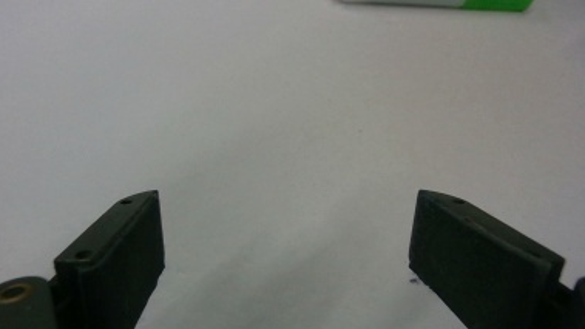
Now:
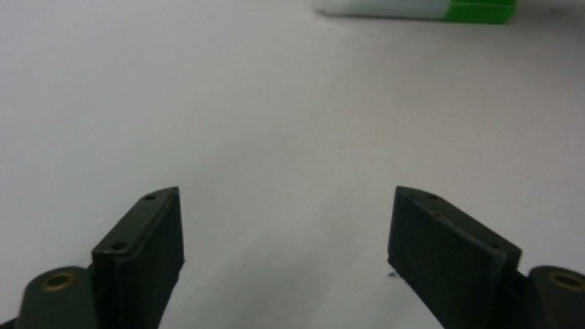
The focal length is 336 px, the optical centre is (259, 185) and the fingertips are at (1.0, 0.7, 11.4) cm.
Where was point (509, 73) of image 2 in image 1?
[528, 60]
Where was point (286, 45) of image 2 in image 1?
[303, 32]
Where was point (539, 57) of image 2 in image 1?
[559, 44]
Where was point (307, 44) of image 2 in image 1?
[325, 31]
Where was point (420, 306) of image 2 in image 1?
[448, 313]
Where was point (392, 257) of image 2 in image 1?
[415, 263]
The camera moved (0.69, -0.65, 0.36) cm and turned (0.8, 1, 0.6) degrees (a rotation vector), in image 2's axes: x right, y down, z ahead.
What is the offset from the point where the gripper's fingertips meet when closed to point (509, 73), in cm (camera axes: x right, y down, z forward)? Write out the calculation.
In image 1: (528, 60)
Lens distortion: small
With the camera's turn undone = (528, 60) rotated by (-0.8, -1, -0.6) degrees = (516, 64)
Parallax in y = 64 − 73 = -9 px, too small to triangulate
Depth by eye ≈ 19.4 cm
Right of the camera ≈ 14.6 cm
Down from the camera ≈ -6.5 cm
From the fingertips = (right, down, depth) − fingertips = (14.6, -6.5, 19.4) − (1.0, 0.7, 11.4) = (13.6, -7.2, 8.0) cm
Between the fingers? no
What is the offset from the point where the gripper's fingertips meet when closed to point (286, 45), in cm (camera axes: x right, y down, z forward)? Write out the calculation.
In image 1: (303, 32)
Lens distortion: small
With the camera's turn undone = (303, 32) rotated by (-0.8, -1, -0.6) degrees = (295, 38)
Parallax in x = 295 − 286 = 9 px, too small to triangulate
Depth by eye ≈ 20.8 cm
Right of the camera = (x − centre x) × depth ÷ focal length = (286 − 259) × 20.8 ÷ 336 = 1.7 cm
Down from the camera = (y − centre y) × depth ÷ focal length = (45 − 185) × 20.8 ÷ 336 = -8.7 cm
From the fingertips = (right, down, depth) − fingertips = (1.7, -8.7, 20.8) − (1.0, 0.7, 11.4) = (0.7, -9.4, 9.4) cm
Between the fingers? no
